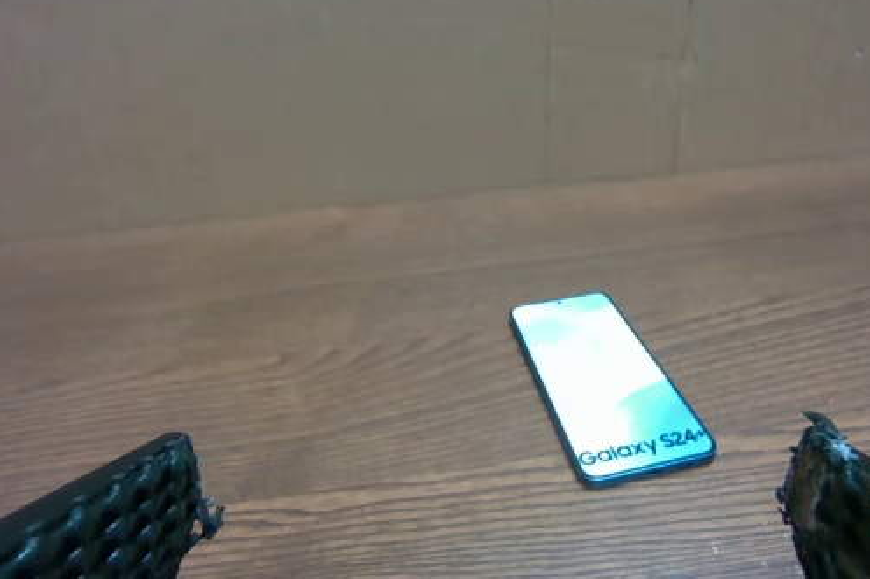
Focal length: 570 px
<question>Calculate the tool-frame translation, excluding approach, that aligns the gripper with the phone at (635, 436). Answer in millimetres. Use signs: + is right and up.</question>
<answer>(86, -143)</answer>
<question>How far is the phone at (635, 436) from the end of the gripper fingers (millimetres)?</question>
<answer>231</answer>
